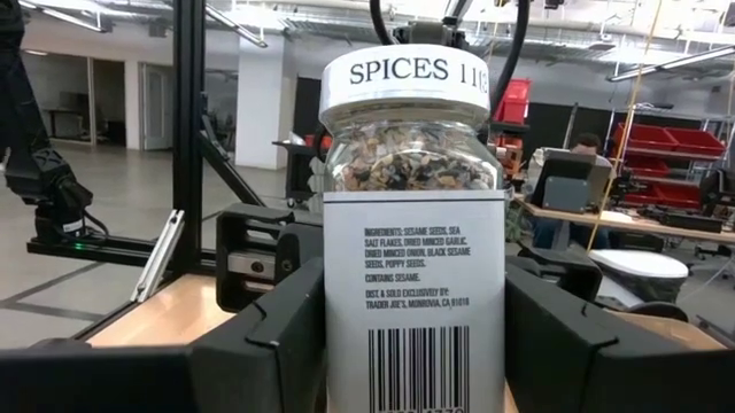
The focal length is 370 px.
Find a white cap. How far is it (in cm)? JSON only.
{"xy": [402, 73], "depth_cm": 8.0}
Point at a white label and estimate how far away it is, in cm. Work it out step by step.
Pixel: (415, 242)
Edge pixels: (326, 303), (503, 301)
Size in the image = sqrt((503 - 326)**2 + (303 - 301)**2) = 177 px
True size ~ 3.9 cm
Depth = focal length * true size / size in the image = 370 * 3.9 / 177 = 8.2 cm
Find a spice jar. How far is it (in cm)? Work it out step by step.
Pixel: (404, 108)
Edge pixels: (321, 119), (488, 116)
Size in the image = sqrt((488 - 321)**2 + (119 - 116)**2) = 167 px
True size ~ 4.0 cm
Depth = focal length * true size / size in the image = 370 * 4.0 / 167 = 8.9 cm
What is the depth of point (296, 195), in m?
3.629
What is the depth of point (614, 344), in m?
0.059
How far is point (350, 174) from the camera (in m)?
0.083
